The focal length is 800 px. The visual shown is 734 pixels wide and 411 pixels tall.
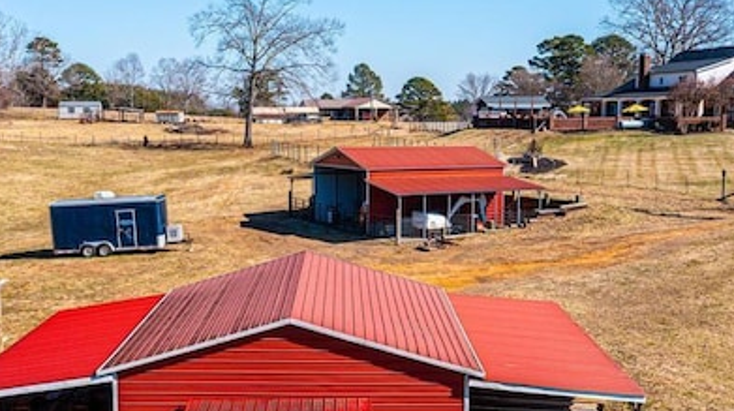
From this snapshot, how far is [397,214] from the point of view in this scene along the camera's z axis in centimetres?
3586

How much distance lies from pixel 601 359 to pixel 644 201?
29.0 m

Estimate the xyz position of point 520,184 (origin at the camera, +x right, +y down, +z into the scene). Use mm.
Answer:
(7401, -972, 38670)

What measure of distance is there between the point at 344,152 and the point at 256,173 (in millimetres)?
17979

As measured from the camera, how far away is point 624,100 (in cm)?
7542

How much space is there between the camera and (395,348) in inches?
530

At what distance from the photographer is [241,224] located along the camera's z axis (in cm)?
4098

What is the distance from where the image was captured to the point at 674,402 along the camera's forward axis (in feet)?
55.9

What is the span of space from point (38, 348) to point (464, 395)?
8.82 m

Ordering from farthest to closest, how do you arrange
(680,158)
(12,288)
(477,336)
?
(680,158) > (12,288) > (477,336)

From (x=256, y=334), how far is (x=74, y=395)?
4953 mm

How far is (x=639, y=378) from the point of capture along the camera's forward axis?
18.5 metres

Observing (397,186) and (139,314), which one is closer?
(139,314)

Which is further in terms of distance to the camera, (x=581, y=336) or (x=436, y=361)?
(x=581, y=336)

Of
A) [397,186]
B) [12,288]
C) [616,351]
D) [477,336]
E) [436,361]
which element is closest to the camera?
[436,361]

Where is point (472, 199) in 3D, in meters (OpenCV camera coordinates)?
(4.94, -0.25, 37.75)

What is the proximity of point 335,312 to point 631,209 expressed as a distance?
29.8 metres

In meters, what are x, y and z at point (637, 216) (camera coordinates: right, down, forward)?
(13.12, 0.57, 39.11)

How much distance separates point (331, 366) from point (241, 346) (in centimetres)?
159

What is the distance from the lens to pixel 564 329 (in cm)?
1789

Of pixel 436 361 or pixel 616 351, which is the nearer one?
pixel 436 361

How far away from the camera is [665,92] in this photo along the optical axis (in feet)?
238

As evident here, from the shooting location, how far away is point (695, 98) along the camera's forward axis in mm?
66566
